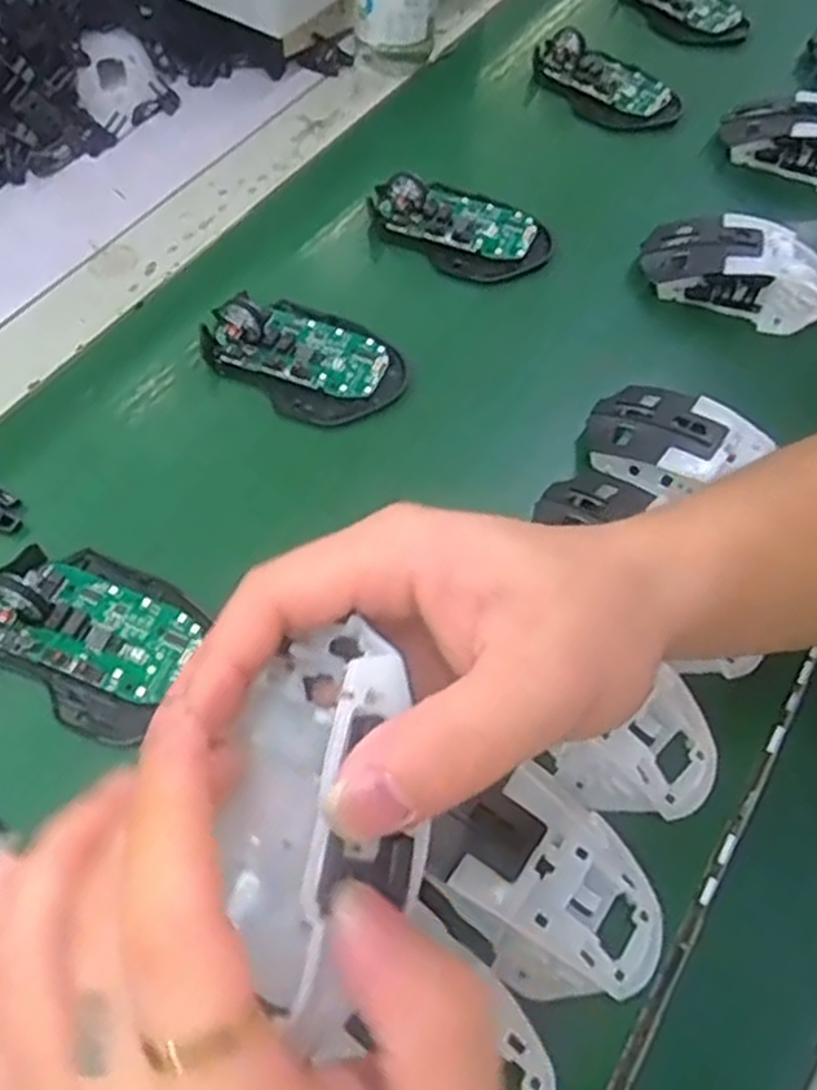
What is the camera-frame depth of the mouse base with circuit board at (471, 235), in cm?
53.9
